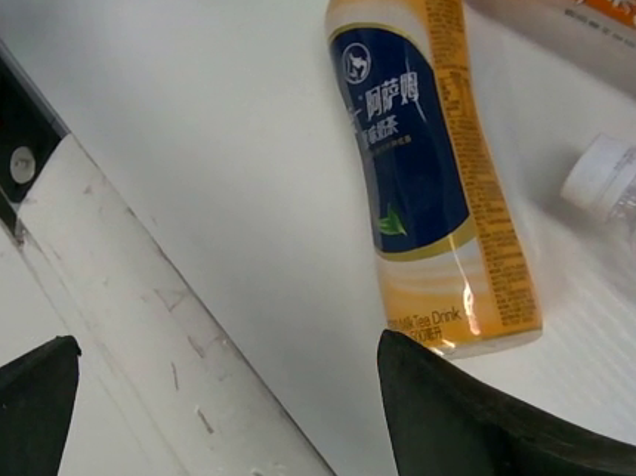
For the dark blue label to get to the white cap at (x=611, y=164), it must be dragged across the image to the right.
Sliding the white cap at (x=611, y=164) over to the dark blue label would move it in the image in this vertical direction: up.
